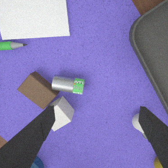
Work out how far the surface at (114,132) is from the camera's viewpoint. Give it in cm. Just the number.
25.9

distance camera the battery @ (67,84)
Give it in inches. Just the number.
8.1

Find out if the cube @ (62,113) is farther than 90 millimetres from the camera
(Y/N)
Y

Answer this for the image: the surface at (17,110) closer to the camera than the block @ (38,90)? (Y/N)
N

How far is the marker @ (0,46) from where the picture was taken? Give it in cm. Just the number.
20.9

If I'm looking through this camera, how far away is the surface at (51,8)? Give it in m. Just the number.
0.193

